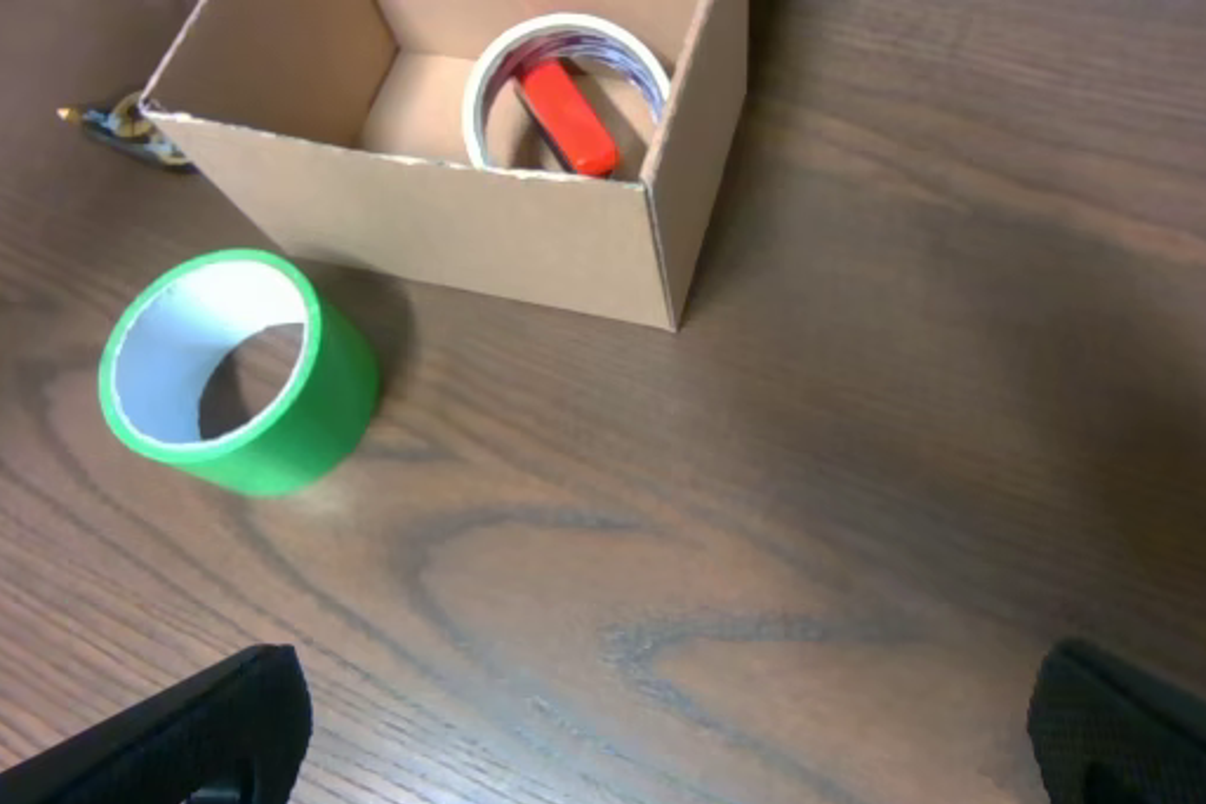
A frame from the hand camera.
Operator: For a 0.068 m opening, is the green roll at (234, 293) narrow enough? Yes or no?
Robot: no
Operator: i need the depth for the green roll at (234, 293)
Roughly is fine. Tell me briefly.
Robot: Estimated at 0.32 m.
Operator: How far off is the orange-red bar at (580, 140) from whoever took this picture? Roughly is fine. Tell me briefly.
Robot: Its depth is about 0.32 m.
